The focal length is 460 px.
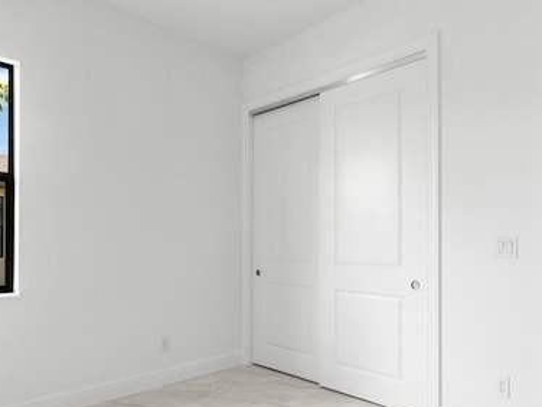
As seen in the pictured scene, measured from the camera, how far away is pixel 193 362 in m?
3.90

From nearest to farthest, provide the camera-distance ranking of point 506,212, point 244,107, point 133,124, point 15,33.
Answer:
point 506,212 → point 15,33 → point 133,124 → point 244,107

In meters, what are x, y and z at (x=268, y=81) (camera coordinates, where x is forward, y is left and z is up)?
(4.24, 0.02, 1.08)

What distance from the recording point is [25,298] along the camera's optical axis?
300cm

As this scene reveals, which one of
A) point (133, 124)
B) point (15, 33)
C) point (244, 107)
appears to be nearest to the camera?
point (15, 33)

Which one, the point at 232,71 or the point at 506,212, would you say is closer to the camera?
the point at 506,212

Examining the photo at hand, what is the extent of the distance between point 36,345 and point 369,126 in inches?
109

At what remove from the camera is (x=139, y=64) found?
12.2ft

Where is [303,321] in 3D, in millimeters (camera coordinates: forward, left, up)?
(3882, -279, -1014)

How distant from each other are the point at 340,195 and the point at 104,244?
1.82 meters

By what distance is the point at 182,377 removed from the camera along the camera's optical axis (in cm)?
379

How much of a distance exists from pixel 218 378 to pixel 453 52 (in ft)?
9.98

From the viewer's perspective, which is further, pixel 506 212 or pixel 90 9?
pixel 90 9

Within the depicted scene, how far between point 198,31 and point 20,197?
196 cm

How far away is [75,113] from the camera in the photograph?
3.33 m

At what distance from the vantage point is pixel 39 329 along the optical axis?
3048 mm

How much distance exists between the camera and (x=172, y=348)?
3.77 meters

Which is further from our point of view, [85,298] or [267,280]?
[267,280]

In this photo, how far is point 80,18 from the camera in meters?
3.41

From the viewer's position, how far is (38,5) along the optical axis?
321cm

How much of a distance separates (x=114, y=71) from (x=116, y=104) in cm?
25

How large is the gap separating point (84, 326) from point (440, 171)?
2.67 metres

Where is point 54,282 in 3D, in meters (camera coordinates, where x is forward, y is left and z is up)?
(3.14, 1.48, -0.54)
